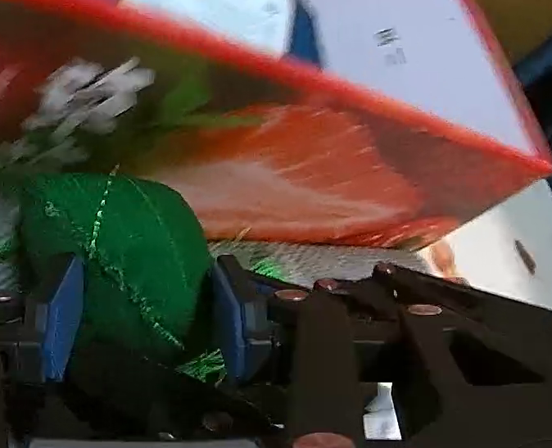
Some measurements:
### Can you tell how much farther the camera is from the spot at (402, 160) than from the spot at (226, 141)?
about 0.042 m

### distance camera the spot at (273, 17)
about 0.295 m

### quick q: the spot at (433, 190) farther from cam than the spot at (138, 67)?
yes

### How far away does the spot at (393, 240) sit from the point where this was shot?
about 0.329 m

